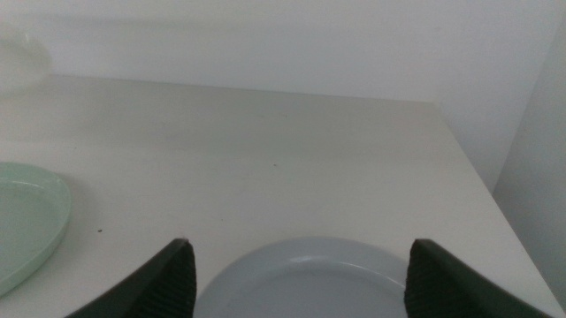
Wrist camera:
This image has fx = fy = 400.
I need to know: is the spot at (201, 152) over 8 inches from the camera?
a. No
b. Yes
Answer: b.
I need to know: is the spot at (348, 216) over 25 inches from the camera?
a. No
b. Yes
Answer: a.
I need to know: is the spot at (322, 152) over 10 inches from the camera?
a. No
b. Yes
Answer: b.
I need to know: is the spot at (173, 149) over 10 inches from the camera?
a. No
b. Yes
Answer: b.
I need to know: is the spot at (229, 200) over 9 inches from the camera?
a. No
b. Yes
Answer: b.
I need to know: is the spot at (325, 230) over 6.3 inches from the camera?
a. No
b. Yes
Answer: b.
